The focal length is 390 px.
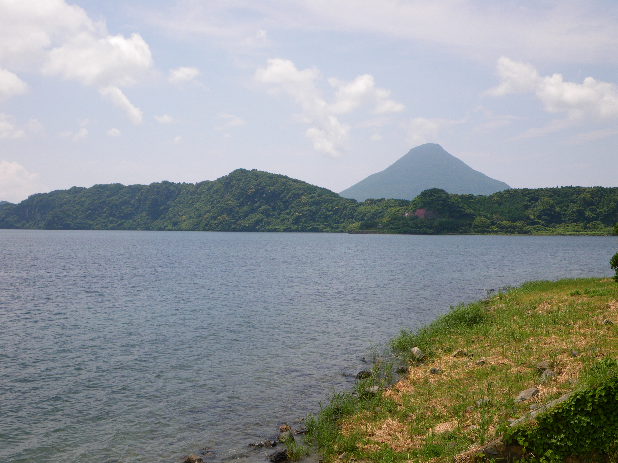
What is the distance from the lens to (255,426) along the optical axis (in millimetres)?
13781

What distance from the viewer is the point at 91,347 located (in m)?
22.6

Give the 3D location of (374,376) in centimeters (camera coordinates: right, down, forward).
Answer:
(288, 638, 1720)

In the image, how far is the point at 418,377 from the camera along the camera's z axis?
52.4 ft

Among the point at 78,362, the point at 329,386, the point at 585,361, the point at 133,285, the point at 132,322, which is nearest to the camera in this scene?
the point at 585,361

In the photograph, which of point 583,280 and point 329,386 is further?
point 583,280

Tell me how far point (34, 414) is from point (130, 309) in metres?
19.4

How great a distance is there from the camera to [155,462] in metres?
11.6

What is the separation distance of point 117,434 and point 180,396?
10.3ft

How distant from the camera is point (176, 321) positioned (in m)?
29.2

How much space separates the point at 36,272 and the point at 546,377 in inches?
2578

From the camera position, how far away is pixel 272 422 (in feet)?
46.0

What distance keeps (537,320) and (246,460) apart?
16.3m

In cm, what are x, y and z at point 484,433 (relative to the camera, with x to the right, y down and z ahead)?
(414, 479, 924)

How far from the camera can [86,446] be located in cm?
1252

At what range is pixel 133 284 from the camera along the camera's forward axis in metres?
47.6

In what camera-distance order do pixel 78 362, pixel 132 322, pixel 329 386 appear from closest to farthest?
pixel 329 386, pixel 78 362, pixel 132 322

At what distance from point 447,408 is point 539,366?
3869 millimetres

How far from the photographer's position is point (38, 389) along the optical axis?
16688 mm

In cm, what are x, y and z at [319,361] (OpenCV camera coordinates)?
(55, 673, 2028)

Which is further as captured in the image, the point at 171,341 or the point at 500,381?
the point at 171,341

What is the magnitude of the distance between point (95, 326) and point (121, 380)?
11535 millimetres
